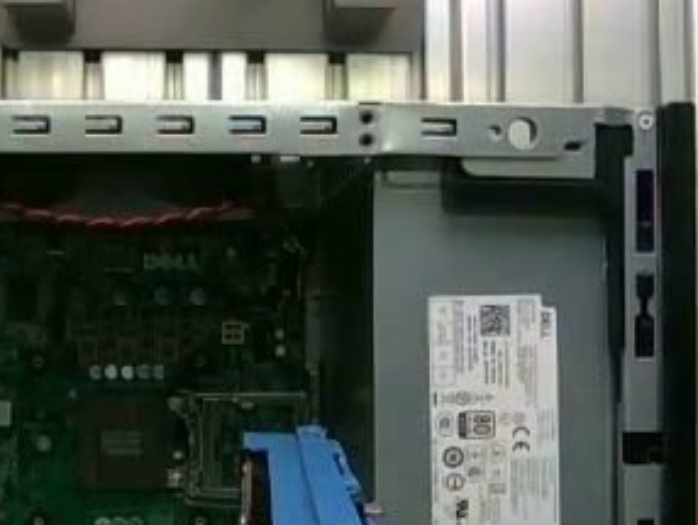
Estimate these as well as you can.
**Where along the depth axis is the grey power-supply box located at <494, 413>, counting from the camera? Report lengths in cm. It may not be in the frame, in which case answer N/A.**
Approx. 32.0 cm.

**Please report the distance between the lens and the surface at <8, 299>. Report lengths in cm.**
Approx. 43.4 cm.

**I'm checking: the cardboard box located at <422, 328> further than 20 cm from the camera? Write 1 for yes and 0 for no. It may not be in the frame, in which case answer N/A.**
N/A

